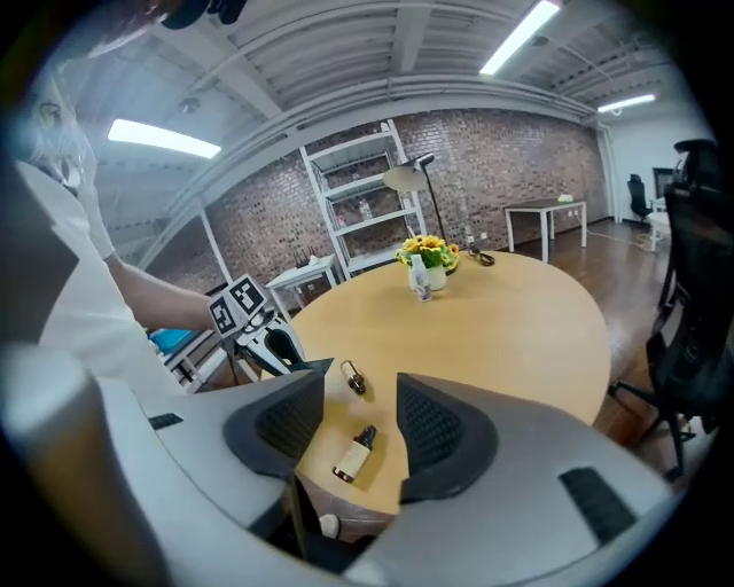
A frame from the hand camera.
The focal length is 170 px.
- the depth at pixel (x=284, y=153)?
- 2.04 m.
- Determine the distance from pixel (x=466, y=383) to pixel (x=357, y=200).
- 2.49 m.
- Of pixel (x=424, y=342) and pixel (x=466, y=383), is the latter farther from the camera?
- No.
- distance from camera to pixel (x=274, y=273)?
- 2.72 m.
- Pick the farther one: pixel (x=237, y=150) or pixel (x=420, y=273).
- Pixel (x=237, y=150).
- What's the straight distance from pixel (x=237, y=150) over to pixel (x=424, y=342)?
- 3.04 m.
